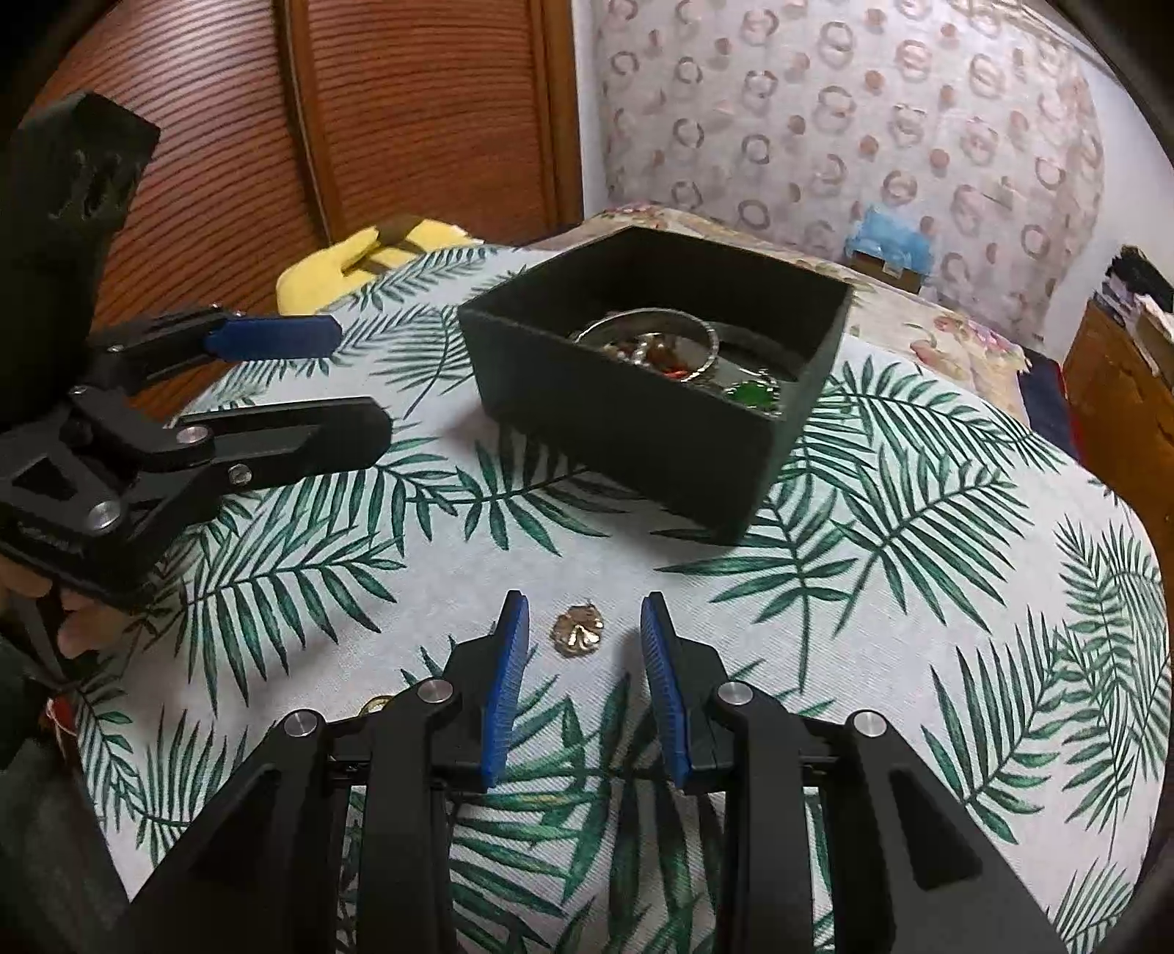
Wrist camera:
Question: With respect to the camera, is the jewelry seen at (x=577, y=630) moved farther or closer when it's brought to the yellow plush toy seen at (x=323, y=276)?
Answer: farther

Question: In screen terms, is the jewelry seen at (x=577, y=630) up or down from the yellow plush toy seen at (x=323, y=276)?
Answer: down

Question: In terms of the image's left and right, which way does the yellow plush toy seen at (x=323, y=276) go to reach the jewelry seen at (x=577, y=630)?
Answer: right

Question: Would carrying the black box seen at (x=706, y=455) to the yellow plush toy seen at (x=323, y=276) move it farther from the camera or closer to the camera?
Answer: farther

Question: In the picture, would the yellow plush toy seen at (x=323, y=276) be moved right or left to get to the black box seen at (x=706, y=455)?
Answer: right

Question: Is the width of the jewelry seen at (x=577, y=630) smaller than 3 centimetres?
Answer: yes

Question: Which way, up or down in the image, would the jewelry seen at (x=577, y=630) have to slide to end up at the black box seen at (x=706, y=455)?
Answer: up

